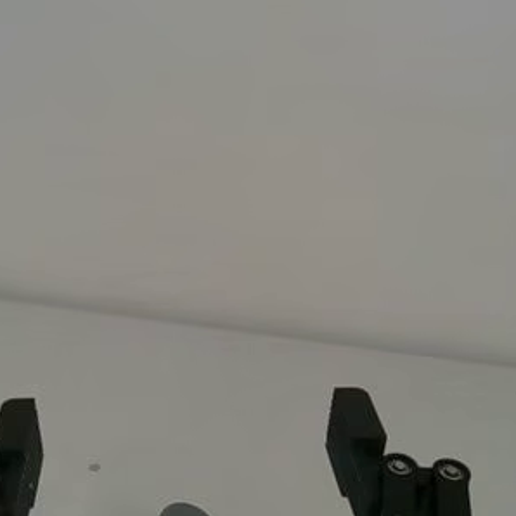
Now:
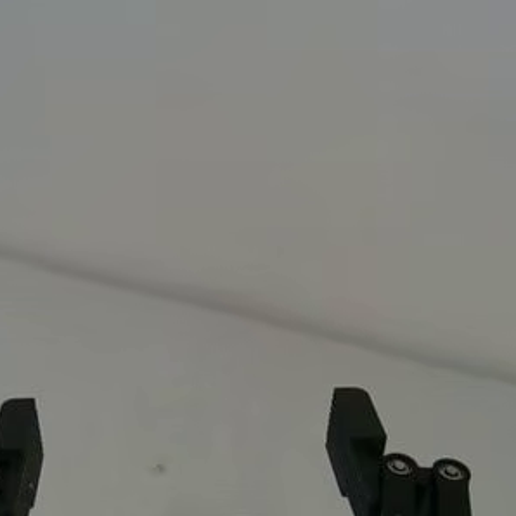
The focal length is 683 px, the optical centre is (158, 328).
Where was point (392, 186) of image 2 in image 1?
[291, 169]
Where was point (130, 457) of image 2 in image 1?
[57, 455]
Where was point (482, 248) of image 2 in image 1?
[382, 222]
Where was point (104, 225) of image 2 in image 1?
[20, 239]
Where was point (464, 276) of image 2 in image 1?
[370, 251]
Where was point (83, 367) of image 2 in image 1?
[7, 376]
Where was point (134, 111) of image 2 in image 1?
[38, 120]
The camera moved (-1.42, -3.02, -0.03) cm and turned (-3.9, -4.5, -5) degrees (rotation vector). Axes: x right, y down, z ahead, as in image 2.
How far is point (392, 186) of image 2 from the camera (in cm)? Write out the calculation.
Same point in image 1: (291, 169)
Lens distortion: small
Without the rotation = (291, 169) rotated by (3.9, 4.5, 5) degrees = (367, 131)
Parallax in y = 131 - 186 = -55 px
Pixels from centre = 131 - 328 = -197 px
Depth = (focal length × move down - pixels from centre × move ahead) / parallax = (683 × (-3.02) - (-197) × (-0.03)) / (-55) = (-2062.66 - 5.91) / (-55) = -2068.57 / (-55) = 37.6 cm
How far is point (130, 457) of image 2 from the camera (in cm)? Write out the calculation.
Same point in image 1: (57, 455)
Lens distortion: small
Without the rotation = (57, 455) rotated by (3.9, 4.5, 5) degrees = (104, 400)
Parallax in y = 400 - 457 = -57 px
Pixels from centre = 400 - 328 = 72 px
Depth = (focal length × move down - pixels from centre × move ahead) / parallax = (683 × (-3.02) - 72 × (-0.03)) / (-57) = (-2062.66 - (-2.16)) / (-57) = -2060.5 / (-57) = 36.1 cm
